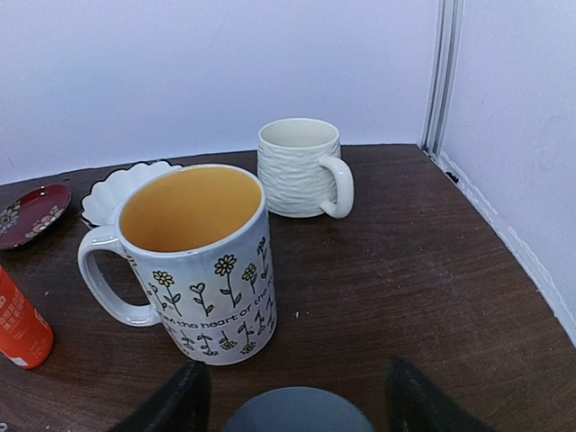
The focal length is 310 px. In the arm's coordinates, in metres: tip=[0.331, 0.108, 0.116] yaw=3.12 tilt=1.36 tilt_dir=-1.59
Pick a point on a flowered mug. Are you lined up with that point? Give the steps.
Flowered mug: at (191, 231)
Spot straight below the gripper: (297, 382)
Offset right in the picture: about -0.074 m
Offset up in the picture: about 0.116 m
Picture right, in the arm's axes = (cos(yaw), sin(yaw)) = (cos(3.12), sin(3.12)) = (-1.000, 0.022)
Picture up, in the arm's axes = (-sin(yaw), cos(yaw)) = (-0.022, -1.000)
Move = offset right * picture right + offset up * picture up = -0.074 * (-1.000, 0.022) + 0.116 * (-0.022, -1.000) = (0.071, -0.118) m
New position = tip + move = (0.331, 0.108) + (0.071, -0.118) = (0.402, -0.010) m
Distance to move = sqrt(0.071^2 + (-0.118)^2) = 0.138 m
Lined up (within 0.02 m)? 0.138 >= 0.02, so no
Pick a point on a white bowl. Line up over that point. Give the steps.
White bowl: at (109, 193)
Spot straight below the gripper: (297, 382)
Offset right in the picture: about -0.239 m
Offset up in the picture: about 0.251 m
Picture right, in the arm's axes = (cos(yaw), sin(yaw)) = (cos(3.12), sin(3.12)) = (-1.000, 0.022)
Picture up, in the arm's axes = (-sin(yaw), cos(yaw)) = (-0.022, -1.000)
Move = offset right * picture right + offset up * picture up = -0.239 * (-1.000, 0.022) + 0.251 * (-0.022, -1.000) = (0.233, -0.256) m
New position = tip + move = (0.331, 0.108) + (0.233, -0.256) = (0.564, -0.148) m
Distance to move = sqrt(0.233^2 + (-0.256)^2) = 0.346 m
Lined up already (within 0.02 m)? 0.346 >= 0.02, so no
